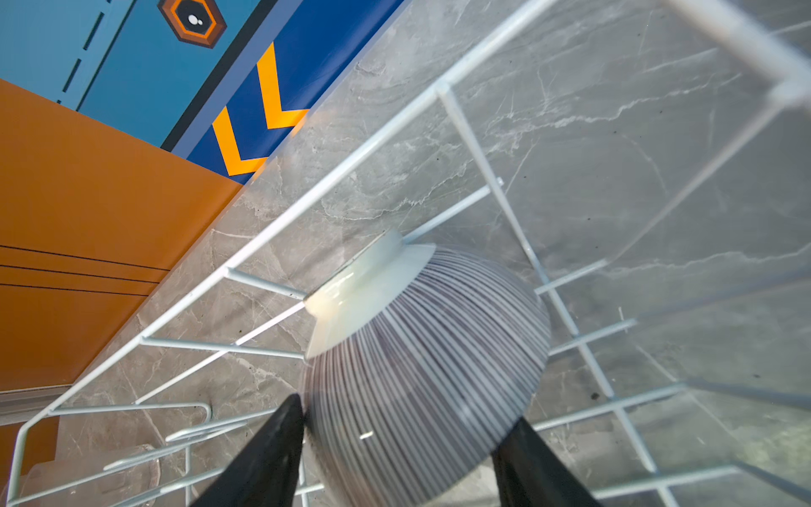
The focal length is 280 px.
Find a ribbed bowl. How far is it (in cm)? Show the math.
Location: (430, 342)
Opposite edges: (333, 275), (487, 457)
Size in the image = sqrt((487 - 333)^2 + (457 - 275)^2) = 238 px
True size ≈ 6.9 cm
Depth = focal length * true size / size in the image = 280 * 6.9 / 238 = 8.1 cm
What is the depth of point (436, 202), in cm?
20.9
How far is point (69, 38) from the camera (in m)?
0.226
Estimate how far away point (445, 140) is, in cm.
21.5
